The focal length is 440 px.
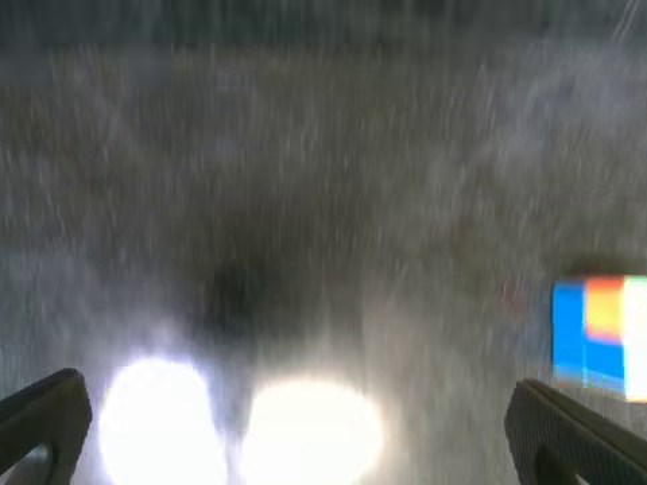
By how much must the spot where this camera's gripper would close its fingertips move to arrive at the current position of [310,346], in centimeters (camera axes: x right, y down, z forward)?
(-0.2, 2.5, 13.4)

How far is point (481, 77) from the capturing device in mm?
244

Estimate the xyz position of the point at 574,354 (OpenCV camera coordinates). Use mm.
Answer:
(135, 61, 241)

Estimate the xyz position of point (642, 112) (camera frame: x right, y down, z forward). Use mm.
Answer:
(182, -74, 260)

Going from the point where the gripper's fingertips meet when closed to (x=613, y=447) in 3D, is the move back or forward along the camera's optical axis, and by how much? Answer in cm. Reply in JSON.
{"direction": "back", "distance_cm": 2.9}

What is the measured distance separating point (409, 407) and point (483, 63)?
0.192 m

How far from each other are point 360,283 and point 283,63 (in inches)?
4.78

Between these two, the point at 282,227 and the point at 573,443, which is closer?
the point at 573,443

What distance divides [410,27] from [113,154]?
169 mm

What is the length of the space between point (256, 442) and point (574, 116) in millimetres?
249

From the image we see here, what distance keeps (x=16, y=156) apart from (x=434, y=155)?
21.3 centimetres

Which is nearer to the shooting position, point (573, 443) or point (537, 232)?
point (573, 443)

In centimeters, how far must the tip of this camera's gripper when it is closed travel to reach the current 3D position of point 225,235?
13.8

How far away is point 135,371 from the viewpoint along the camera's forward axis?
21.6 cm

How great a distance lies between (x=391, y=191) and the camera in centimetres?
23.7

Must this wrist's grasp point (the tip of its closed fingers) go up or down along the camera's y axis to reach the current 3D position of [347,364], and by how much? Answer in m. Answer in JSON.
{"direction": "down", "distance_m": 0.035}

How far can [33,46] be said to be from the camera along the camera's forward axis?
20.8 centimetres

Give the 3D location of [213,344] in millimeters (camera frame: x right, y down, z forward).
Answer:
(-57, 52, 223)

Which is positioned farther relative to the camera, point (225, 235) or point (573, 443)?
point (225, 235)

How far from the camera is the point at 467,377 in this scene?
24.6cm

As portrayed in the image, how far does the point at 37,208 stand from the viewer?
20.9 centimetres

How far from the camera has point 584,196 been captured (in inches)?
10.01

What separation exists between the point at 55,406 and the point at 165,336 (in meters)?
0.140

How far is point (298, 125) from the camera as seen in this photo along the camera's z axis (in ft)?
0.751

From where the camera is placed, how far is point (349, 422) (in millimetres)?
235
